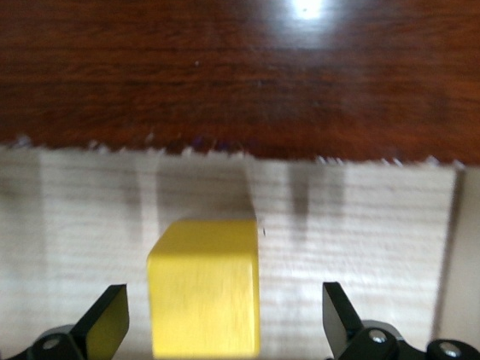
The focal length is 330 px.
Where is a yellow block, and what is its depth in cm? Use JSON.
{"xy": [204, 289], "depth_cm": 13.9}
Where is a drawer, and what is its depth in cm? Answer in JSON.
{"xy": [356, 228], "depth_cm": 19.1}
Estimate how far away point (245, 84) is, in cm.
10.4
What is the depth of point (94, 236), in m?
0.195
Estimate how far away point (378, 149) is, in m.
0.105
